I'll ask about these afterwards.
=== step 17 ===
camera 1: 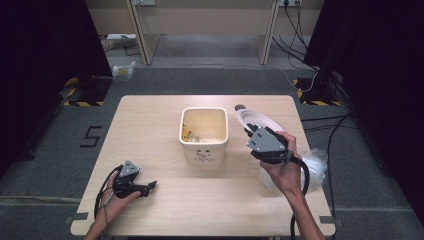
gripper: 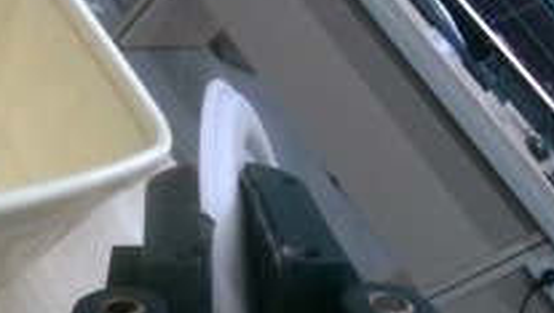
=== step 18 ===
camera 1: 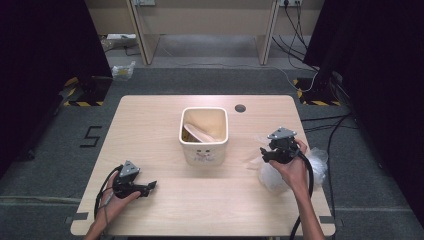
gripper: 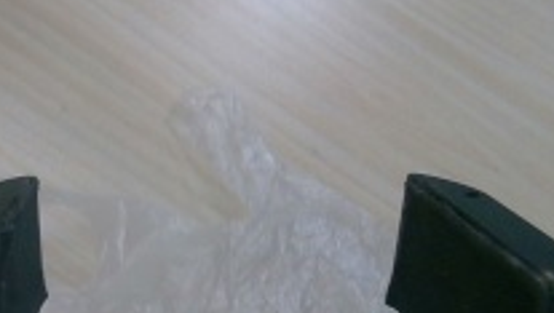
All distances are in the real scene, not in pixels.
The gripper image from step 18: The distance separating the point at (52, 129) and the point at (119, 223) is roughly 4 centimetres.
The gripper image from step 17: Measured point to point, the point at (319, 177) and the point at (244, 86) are 48 centimetres apart.
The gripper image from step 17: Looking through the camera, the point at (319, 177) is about 240 centimetres away.
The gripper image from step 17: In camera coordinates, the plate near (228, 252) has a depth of 9 centimetres.
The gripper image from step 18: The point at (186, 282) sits 19 centimetres from the camera.
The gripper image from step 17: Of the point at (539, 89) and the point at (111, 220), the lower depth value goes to the point at (111, 220).
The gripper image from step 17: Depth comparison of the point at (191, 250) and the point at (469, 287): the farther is the point at (469, 287).
